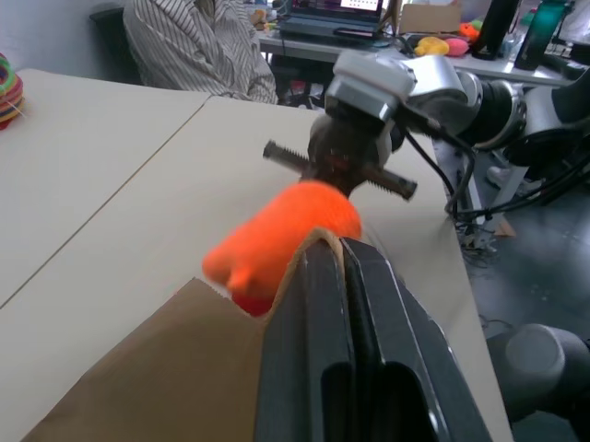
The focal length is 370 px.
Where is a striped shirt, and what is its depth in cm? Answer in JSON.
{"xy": [199, 45], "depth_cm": 95.2}
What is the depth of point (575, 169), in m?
0.36
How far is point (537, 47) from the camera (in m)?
1.01
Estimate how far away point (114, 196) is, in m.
0.44
